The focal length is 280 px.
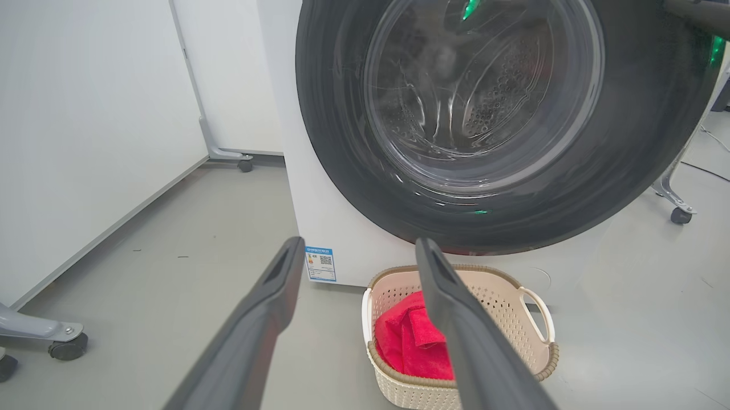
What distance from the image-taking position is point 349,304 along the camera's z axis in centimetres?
62.9

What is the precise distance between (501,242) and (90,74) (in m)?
0.97

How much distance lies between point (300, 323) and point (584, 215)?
533 millimetres

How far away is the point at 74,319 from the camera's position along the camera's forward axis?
58.6 cm

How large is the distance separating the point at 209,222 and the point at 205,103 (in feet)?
1.64

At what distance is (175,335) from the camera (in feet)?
1.85

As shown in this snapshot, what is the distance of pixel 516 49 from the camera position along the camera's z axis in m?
0.36

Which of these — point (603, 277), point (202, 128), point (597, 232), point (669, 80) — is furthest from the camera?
point (202, 128)

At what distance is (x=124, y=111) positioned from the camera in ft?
2.40

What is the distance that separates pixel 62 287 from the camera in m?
0.66

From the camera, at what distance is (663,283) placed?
26.77 inches

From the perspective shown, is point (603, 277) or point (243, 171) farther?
point (243, 171)

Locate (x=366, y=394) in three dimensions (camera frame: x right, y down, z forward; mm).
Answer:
(-1, 298, 478)

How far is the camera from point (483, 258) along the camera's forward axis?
53.8 cm

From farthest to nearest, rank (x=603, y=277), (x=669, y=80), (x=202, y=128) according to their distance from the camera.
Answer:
(x=202, y=128)
(x=603, y=277)
(x=669, y=80)

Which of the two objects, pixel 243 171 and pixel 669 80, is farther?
pixel 243 171

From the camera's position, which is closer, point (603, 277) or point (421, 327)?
point (421, 327)

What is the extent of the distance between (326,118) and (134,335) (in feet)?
1.95

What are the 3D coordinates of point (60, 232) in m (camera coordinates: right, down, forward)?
(-0.699, 0.022, 0.598)

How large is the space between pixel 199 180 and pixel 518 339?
4.007 ft

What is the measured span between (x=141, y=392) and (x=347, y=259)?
1.428ft

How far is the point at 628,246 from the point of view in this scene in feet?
2.62

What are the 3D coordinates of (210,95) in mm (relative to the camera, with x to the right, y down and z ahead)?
(-592, -477, 1029)
